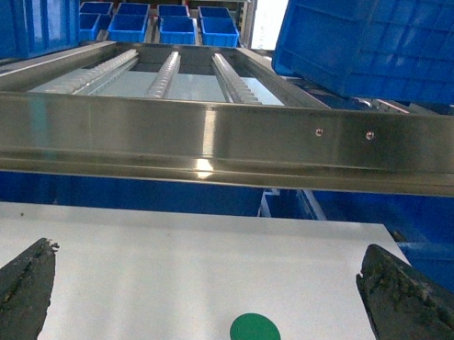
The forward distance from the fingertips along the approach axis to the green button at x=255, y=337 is 9.6 cm.
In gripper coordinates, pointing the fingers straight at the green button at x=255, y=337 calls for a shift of 5.1 cm right and 17.4 cm down.
